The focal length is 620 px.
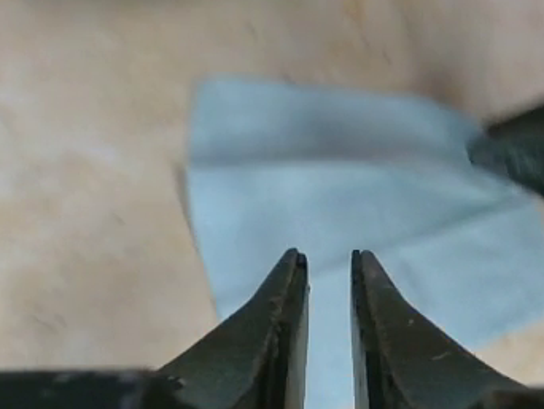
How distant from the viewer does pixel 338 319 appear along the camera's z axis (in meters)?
0.23

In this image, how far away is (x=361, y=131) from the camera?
0.750ft

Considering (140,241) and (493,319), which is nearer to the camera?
(140,241)

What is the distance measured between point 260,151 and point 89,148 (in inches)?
2.20

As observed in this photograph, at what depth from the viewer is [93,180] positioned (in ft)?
0.67

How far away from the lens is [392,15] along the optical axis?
233 millimetres

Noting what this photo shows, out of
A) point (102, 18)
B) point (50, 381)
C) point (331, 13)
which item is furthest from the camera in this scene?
point (331, 13)

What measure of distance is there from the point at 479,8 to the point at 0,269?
199mm

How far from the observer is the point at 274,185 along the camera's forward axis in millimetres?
220

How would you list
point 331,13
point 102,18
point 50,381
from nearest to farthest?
point 50,381 < point 102,18 < point 331,13

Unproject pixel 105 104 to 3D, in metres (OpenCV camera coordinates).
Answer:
(-0.053, -0.033, 0.206)

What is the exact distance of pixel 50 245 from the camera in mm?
201

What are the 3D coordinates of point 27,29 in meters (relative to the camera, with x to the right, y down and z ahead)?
(-0.076, -0.055, 0.200)

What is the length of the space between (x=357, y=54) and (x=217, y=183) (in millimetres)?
71

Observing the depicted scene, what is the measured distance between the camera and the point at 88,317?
0.667 ft

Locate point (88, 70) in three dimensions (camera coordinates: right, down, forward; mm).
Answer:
(-59, -43, 204)

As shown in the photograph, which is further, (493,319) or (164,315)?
(493,319)

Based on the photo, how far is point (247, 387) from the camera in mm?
73

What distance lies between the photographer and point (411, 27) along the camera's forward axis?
235mm

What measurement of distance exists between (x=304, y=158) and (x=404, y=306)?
4.79 inches

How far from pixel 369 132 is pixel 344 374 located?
8.9 centimetres

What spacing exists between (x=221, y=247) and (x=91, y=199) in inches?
1.77

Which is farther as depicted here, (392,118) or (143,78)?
(392,118)
